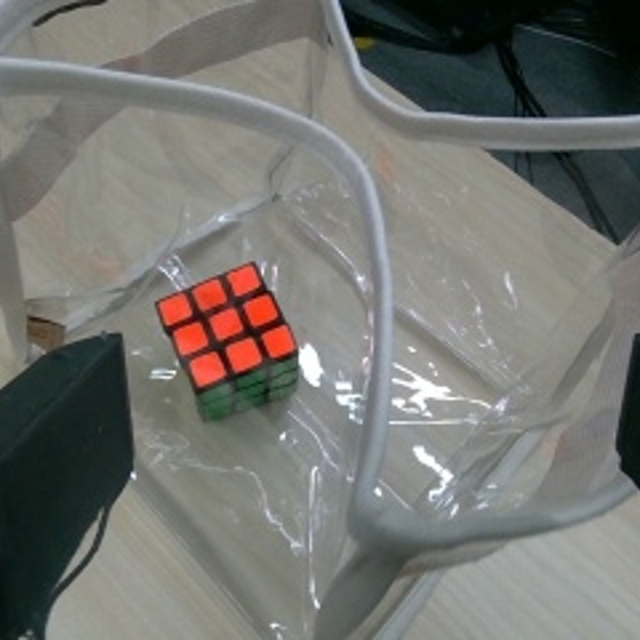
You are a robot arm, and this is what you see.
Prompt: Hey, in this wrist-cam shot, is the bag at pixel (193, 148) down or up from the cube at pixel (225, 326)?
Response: up

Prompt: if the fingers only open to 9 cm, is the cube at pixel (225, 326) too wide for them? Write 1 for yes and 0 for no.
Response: 0

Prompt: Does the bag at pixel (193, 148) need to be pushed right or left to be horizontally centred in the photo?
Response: right

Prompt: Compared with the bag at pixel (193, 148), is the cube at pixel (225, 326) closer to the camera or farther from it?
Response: closer

